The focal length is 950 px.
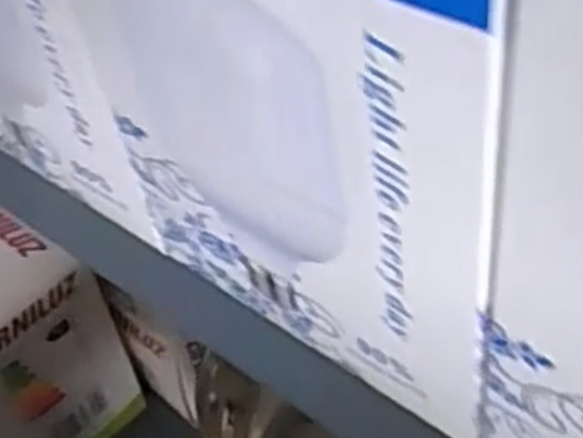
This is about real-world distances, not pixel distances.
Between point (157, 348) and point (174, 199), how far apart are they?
0.490 m

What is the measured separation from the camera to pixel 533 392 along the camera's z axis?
0.211 meters

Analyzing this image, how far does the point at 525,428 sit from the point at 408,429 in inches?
1.95

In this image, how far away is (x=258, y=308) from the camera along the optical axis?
0.289m

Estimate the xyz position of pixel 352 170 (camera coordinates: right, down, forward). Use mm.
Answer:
(13, -10, 197)

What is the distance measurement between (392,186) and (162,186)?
0.339 ft

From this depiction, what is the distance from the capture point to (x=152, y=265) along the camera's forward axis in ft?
1.079

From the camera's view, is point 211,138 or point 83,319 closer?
point 211,138

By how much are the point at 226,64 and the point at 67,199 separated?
161mm

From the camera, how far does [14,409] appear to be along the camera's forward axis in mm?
691

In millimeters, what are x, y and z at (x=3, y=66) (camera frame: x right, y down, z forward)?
(-90, -48, 299)

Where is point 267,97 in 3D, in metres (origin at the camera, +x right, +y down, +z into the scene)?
(-0.005, -0.026, 0.201)

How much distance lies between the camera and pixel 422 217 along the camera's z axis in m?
0.193

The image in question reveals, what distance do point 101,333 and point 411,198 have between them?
22.56 inches

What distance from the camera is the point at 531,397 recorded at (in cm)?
21.3

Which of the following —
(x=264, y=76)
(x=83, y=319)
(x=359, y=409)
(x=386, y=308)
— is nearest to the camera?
(x=264, y=76)

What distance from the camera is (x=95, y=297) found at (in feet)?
2.303

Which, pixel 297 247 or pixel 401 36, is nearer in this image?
pixel 401 36

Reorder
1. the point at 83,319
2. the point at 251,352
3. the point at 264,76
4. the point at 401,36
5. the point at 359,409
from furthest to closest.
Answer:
the point at 83,319 > the point at 251,352 > the point at 359,409 > the point at 264,76 > the point at 401,36

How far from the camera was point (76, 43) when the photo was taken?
255 mm

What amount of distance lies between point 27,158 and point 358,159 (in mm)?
187

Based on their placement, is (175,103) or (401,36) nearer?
(401,36)

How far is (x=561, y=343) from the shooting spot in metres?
0.192
